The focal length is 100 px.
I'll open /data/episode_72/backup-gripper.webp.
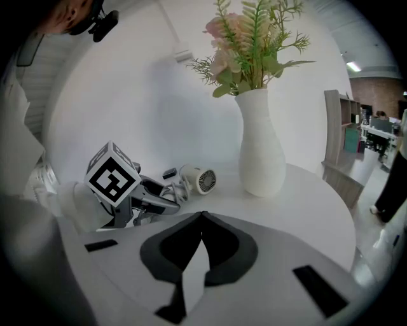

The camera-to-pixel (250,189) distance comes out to 0.184 m.
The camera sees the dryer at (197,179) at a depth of 0.226 m.
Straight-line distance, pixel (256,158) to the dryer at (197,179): 0.135 m.
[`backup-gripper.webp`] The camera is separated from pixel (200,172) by 0.230 m.
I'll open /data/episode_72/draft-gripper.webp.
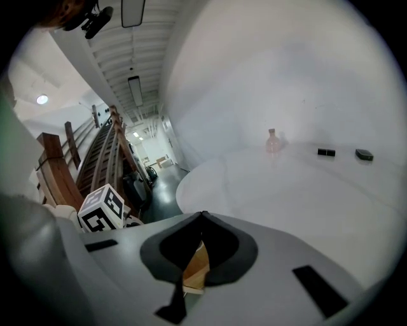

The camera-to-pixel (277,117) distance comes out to 0.420 m.
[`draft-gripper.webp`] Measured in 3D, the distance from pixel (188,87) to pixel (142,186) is 1.893 m.
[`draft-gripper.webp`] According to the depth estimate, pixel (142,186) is 1.751 m from the camera.
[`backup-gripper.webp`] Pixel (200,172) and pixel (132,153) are 0.517 m apart.
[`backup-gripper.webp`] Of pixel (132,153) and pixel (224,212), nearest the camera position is pixel (224,212).
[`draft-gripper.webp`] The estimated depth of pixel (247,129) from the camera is 0.634 m.
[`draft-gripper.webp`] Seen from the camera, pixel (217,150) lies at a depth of 1.080 m.
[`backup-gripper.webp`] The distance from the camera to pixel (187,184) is 0.227 m.
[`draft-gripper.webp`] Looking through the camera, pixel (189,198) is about 0.295 m away.
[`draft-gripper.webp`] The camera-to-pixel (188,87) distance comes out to 0.983 m.
